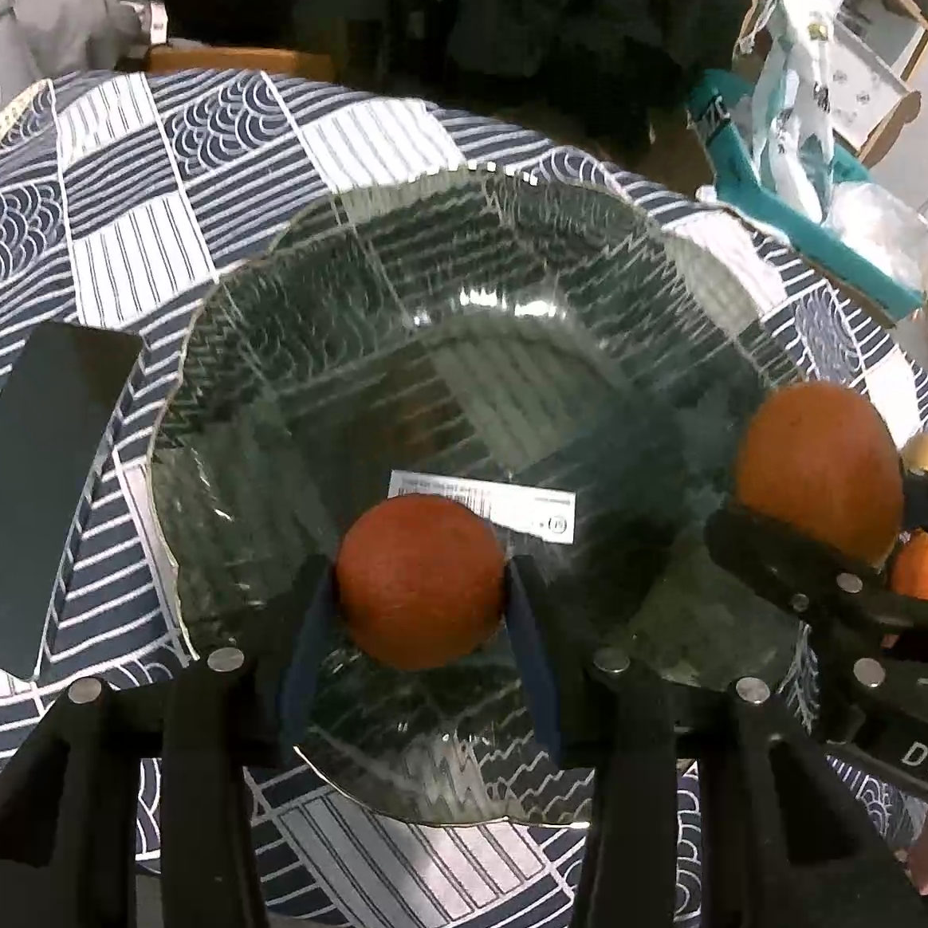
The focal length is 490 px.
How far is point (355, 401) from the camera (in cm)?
19.6
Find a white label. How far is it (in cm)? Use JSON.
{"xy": [524, 509], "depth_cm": 18.5}
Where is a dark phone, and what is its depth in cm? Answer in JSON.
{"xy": [23, 430], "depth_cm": 16.5}
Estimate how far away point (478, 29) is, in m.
0.327
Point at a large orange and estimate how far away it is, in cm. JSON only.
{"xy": [418, 566], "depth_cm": 10.4}
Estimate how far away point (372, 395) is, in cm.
19.7
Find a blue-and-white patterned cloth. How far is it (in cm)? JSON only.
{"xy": [121, 192], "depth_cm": 21.7}
